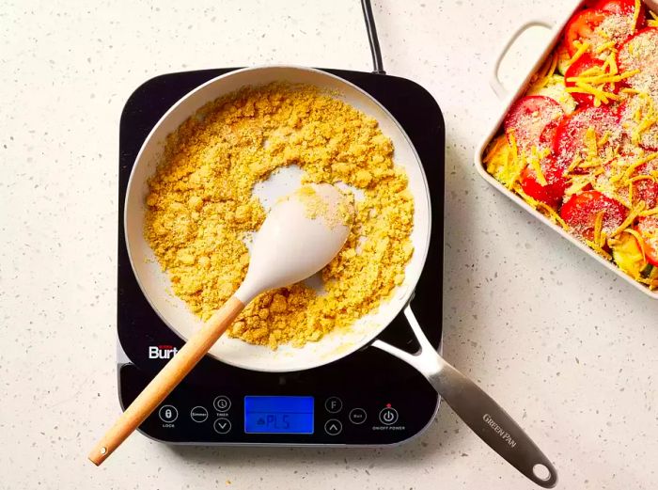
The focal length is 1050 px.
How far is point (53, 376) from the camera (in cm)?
105.1
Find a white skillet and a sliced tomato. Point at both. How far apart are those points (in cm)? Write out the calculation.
White skillet: at (365, 325), depth ≈ 96.2 cm
Sliced tomato: at (589, 211), depth ≈ 97.7 cm
Offset across the image ≈ 23.5 cm
Depth offset = 97.7 - 96.2 = 1.5 cm
Distance = sqrt(offset across the image^2 + depth offset^2) = sqrt(23.5^2 + 1.5^2) = 23.5 cm
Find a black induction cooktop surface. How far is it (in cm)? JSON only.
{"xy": [298, 396], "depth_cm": 100.5}
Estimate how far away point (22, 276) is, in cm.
105.0
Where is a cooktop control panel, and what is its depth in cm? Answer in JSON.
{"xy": [287, 415], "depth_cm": 100.8}
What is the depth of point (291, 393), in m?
1.005
